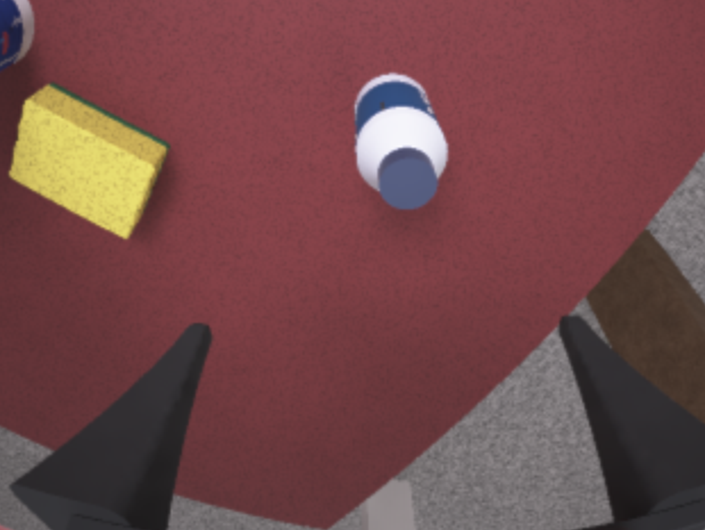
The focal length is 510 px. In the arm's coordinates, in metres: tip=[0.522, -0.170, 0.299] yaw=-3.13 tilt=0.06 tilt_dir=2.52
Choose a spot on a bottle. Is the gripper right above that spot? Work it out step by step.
Bottle: at (399, 142)
Spot straight below the gripper: (362, 81)
Gap right in the picture: about 0.016 m
Gap up in the picture: about -0.005 m
Picture right, in the arm's axes = (cos(yaw), sin(yaw)) = (cos(-3.13), sin(-3.13)) = (-1.000, -0.012)
Picture up, in the arm's axes = (-sin(yaw), cos(yaw)) = (0.012, -1.000)
Move = gap right * picture right + gap up * picture up = 0.016 * (-1.000, -0.012) + (-0.005) * (0.012, -1.000) = (-0.016, 0.005) m
Goal = tip + move = (0.522, -0.170) + (-0.016, 0.005) = (0.506, -0.165) m
Distance to move = sqrt((-0.016)^2 + 0.005^2) = 0.017 m
Lined up (within 0.02 m)? 0.017 < 0.02, so yes
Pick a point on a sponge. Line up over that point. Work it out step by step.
Sponge: at (87, 158)
Spot straight below the gripper: (362, 81)
Gap right in the picture: about -0.192 m
Gap up in the picture: about -0.026 m
Picture right, in the arm's axes = (cos(yaw), sin(yaw)) = (cos(-3.13), sin(-3.13)) = (-1.000, -0.012)
Picture up, in the arm's axes = (-sin(yaw), cos(yaw)) = (0.012, -1.000)
Move = gap right * picture right + gap up * picture up = -0.192 * (-1.000, -0.012) + (-0.026) * (0.012, -1.000) = (0.192, 0.028) m
Goal = tip + move = (0.522, -0.170) + (0.192, 0.028) = (0.714, -0.142) m
Distance to move = sqrt(0.192^2 + 0.028^2) = 0.194 m
Lined up already (within 0.02 m)? 0.194 >= 0.02, so no
